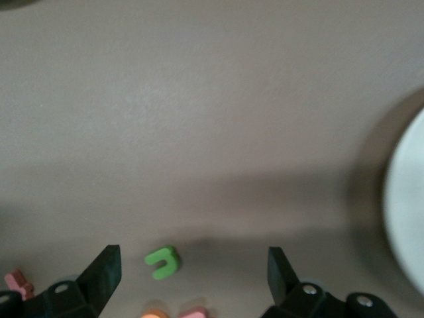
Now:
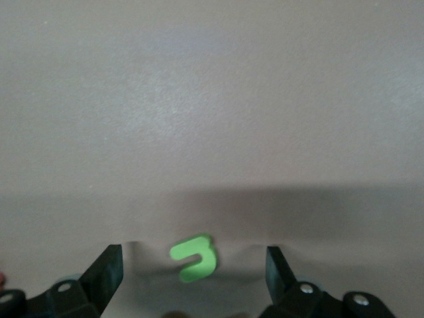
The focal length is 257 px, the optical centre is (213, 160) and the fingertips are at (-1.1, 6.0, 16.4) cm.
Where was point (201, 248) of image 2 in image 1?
[166, 256]
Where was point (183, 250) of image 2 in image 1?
[153, 258]
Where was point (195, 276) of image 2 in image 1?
[163, 274]
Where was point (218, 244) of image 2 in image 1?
[179, 252]
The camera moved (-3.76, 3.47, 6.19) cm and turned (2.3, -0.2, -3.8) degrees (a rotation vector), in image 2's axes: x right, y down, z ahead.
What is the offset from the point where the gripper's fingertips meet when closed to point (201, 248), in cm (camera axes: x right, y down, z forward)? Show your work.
Same point in image 1: (166, 256)
Lens distortion: small
Corrected for the turn = (166, 256) rotated by (-2.3, 0.2, 3.8) degrees = (159, 264)
Disparity in x = 159 − 201 = -42 px
Pixels from centre = 159 − 213 = -54 px
Depth = (focal length × move right − pixels from centre × move ahead) ÷ disparity = (257 × (-3.76) − (-54) × 6.19) ÷ (-42) = (-966.32 − (-334.26)) ÷ (-42) = -632.06 ÷ (-42) = 15.0 cm
Right of the camera = (x − centre x) × depth ÷ focal length = (201 − 213) × 15.0 ÷ 257 = -0.7 cm
Down from the camera = (y − centre y) × depth ÷ focal length = (248 − 160) × 15.0 ÷ 257 = 5.1 cm
From the fingertips = (right, down, depth) − fingertips = (-0.7, 5.1, 15.0) − (-1.1, 6.0, 16.4) = (0.4, -0.9, -1.4) cm
Between the fingers? yes
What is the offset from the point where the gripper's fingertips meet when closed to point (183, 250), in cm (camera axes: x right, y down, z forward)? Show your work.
Same point in image 1: (153, 258)
Lens distortion: small
Corrected for the turn = (153, 258) rotated by (-2.3, 0.2, 3.8) degrees = (146, 266)
Disparity in x = 146 − 183 = -37 px
Pixels from centre = 146 − 213 = -67 px
Depth = (focal length × move right − pixels from centre × move ahead) ÷ disparity = (257 × (-3.76) − (-67) × 6.19) ÷ (-37) = (-966.32 − (-414.73)) ÷ (-37) = -551.59 ÷ (-37) = 14.9 cm
Right of the camera = (x − centre x) × depth ÷ focal length = (183 − 213) × 14.9 ÷ 257 = -1.7 cm
Down from the camera = (y − centre y) × depth ÷ focal length = (250 − 160) × 14.9 ÷ 257 = 5.2 cm
From the fingertips = (right, down, depth) − fingertips = (-1.7, 5.2, 14.9) − (-1.1, 6.0, 16.4) = (-0.6, -0.8, -1.5) cm
Between the fingers? yes
